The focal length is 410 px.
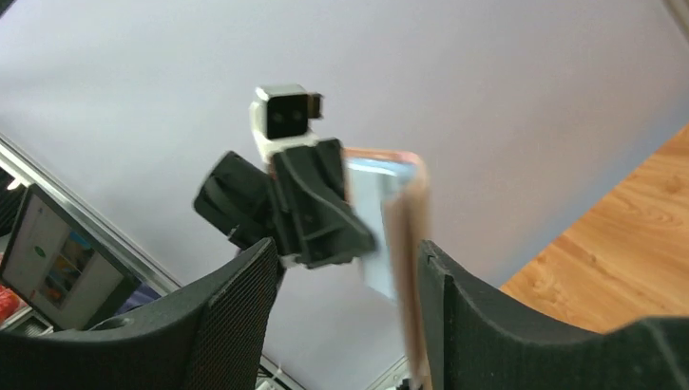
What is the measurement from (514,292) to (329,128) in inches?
17.70

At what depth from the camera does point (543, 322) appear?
0.076 meters

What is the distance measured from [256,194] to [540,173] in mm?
587

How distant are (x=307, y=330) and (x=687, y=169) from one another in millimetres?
723

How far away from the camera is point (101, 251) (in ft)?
1.979

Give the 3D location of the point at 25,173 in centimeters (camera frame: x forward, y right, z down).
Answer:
(69.5, -52.7, -3.6)

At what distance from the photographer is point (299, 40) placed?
27.32 inches

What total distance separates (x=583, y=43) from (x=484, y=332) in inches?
32.18

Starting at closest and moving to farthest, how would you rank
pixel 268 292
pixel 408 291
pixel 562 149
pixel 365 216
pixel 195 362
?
pixel 195 362, pixel 268 292, pixel 408 291, pixel 365 216, pixel 562 149

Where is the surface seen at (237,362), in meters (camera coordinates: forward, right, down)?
(0.105, -0.027, 0.043)

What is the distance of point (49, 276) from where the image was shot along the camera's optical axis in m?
0.693

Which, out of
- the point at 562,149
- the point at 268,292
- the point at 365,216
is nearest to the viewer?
the point at 268,292

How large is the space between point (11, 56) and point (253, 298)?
0.796 m

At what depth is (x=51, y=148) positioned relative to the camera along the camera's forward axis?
70.9cm

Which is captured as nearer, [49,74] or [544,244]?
[49,74]

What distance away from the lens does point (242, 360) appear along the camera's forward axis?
0.110m

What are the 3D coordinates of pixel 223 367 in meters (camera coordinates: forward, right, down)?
(0.095, -0.028, 0.040)

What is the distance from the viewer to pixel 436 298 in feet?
0.365

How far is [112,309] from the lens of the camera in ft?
2.189

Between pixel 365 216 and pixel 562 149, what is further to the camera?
pixel 562 149

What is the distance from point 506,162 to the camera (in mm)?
755

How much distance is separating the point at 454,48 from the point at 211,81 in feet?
1.386

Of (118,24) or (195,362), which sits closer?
(195,362)
